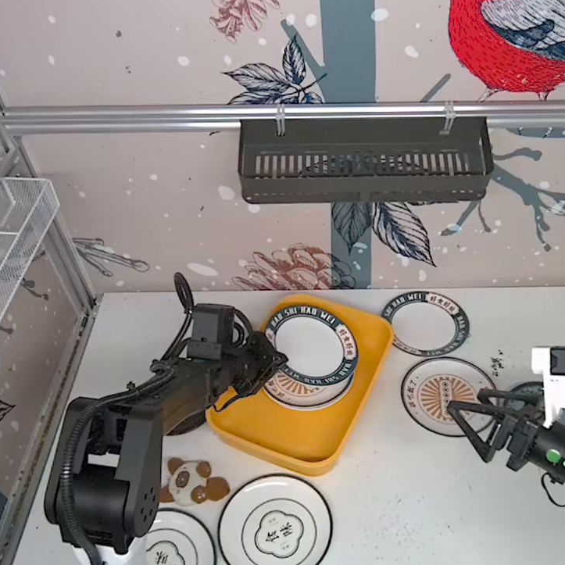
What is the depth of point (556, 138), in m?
1.005
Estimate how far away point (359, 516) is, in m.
0.912
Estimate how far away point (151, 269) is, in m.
1.222
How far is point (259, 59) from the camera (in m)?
0.904
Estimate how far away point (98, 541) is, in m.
0.557
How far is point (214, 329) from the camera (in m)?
0.807
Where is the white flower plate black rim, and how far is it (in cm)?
(275, 529), 89.4 cm
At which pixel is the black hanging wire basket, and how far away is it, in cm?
(447, 158), 95.4 cm
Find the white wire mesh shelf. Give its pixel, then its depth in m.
(19, 210), 0.939 m
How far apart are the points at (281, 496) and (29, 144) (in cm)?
75.1
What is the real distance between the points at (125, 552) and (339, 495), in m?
0.444
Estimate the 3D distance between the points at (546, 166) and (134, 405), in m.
0.851
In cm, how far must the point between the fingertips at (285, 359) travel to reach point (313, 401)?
9.1
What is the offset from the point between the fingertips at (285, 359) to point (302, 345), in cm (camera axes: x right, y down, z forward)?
2.5, -2.5, 9.2
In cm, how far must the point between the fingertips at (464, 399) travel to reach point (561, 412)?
11.5
